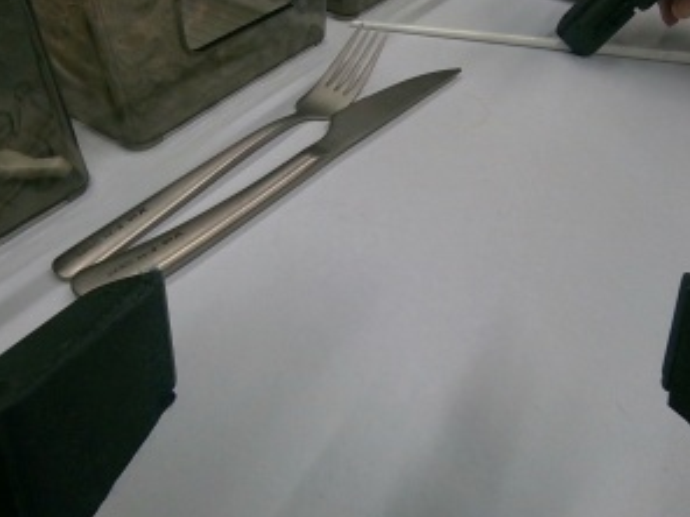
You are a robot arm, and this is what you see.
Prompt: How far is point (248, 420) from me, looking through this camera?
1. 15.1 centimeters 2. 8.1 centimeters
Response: 1

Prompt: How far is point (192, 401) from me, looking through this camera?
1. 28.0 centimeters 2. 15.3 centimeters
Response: 2

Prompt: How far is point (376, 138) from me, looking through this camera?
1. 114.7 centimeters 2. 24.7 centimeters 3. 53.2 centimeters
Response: 2

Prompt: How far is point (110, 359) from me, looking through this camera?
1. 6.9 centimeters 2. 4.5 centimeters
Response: 1

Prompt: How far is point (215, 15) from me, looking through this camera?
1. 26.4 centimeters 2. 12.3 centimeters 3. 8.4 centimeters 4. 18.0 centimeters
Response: 1

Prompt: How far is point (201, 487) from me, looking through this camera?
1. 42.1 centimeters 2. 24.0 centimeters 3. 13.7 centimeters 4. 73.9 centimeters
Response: 3

